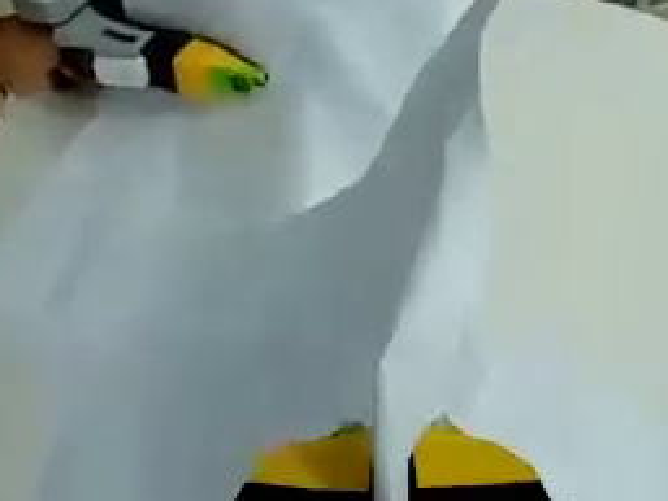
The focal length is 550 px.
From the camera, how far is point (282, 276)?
315 mm

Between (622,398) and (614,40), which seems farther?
(614,40)

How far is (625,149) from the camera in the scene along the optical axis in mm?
436

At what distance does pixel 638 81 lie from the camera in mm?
501

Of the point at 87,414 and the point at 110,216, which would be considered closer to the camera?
the point at 87,414

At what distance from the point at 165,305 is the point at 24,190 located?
12.3 centimetres

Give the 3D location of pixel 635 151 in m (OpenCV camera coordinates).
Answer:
(0.273, -0.085, 0.438)

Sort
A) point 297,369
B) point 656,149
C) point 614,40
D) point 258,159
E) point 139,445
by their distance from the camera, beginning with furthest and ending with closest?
point 614,40 → point 656,149 → point 258,159 → point 297,369 → point 139,445

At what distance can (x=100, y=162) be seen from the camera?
12.99 inches

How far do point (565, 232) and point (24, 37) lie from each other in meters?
0.407

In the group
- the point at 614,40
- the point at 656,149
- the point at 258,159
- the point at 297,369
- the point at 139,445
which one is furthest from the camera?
the point at 614,40

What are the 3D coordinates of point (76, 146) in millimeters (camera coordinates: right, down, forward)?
(-173, -64, 332)

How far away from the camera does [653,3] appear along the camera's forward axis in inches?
58.74

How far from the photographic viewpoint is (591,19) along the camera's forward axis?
549 millimetres

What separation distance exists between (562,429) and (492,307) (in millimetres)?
89

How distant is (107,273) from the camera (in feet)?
0.966

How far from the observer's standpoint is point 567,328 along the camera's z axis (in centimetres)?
33.2

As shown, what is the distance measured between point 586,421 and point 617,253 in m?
0.141

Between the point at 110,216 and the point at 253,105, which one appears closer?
the point at 110,216

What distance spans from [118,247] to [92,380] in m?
0.080

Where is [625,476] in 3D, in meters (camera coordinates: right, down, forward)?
(0.173, 0.146, 0.283)

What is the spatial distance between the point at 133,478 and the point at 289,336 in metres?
0.116

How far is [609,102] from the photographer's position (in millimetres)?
469
